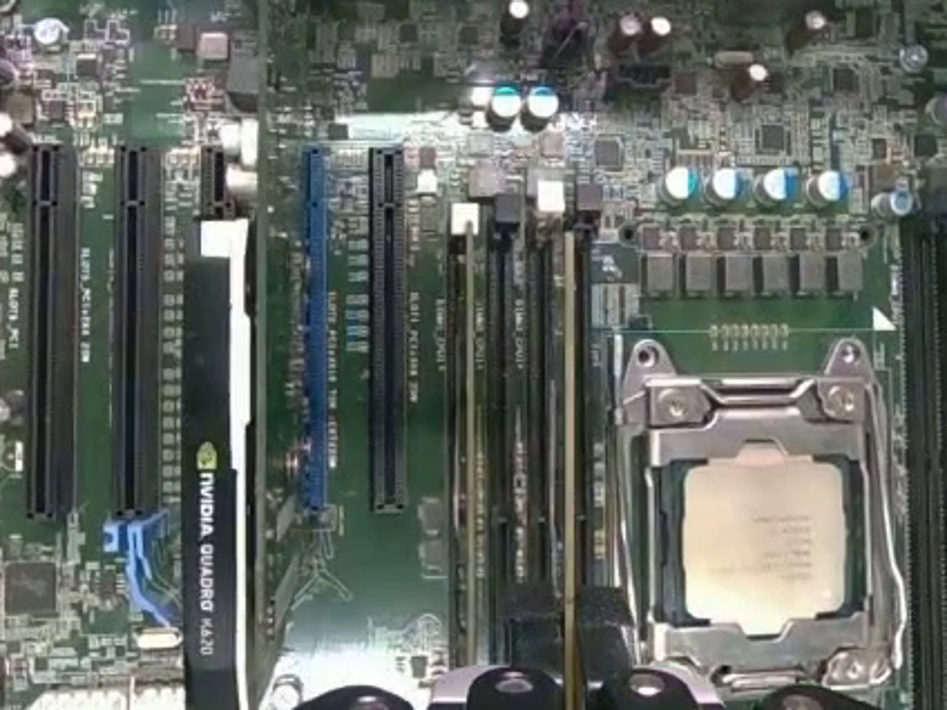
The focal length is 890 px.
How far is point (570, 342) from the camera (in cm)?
22.0
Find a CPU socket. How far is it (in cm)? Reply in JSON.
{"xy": [760, 563], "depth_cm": 22.7}
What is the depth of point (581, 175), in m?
0.233
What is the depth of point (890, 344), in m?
0.241
